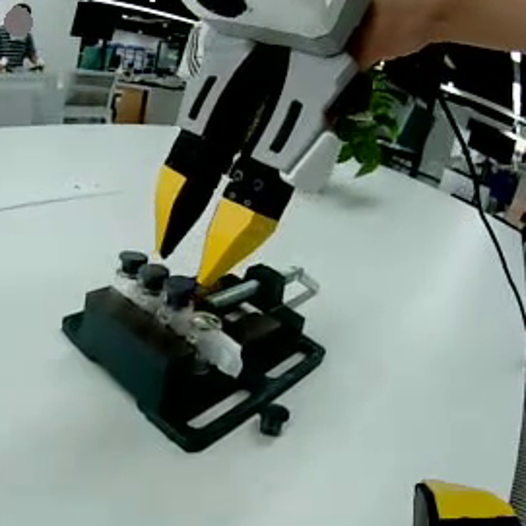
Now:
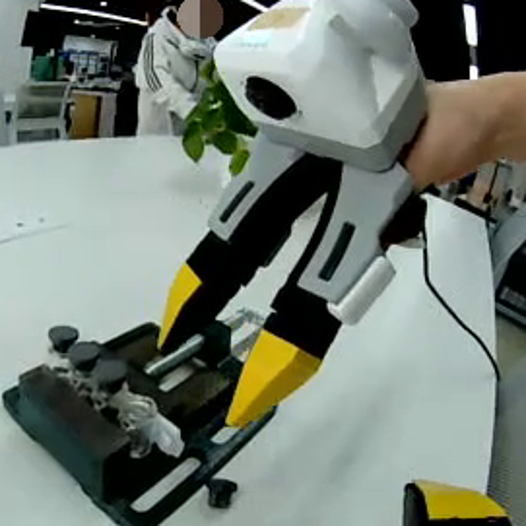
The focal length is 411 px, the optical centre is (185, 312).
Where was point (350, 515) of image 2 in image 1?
[393, 459]
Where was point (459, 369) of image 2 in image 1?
[490, 358]
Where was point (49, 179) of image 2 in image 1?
[101, 154]
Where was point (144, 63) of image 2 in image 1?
[188, 56]
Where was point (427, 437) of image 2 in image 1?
[463, 403]
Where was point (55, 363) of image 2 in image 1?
[122, 285]
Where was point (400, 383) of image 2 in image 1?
[437, 355]
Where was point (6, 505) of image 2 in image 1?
[58, 417]
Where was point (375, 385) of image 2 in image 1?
[414, 353]
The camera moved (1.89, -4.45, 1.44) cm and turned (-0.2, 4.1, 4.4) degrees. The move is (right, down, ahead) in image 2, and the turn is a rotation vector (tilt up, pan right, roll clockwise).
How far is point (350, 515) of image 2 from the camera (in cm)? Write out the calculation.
Same point in image 1: (393, 459)
Lens distortion: too large to triangulate
Estimated depth ≈ 22.0 cm
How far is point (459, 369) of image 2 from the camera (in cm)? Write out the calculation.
Same point in image 1: (490, 358)
Lens distortion: too large to triangulate
Estimated depth ≈ 38.2 cm
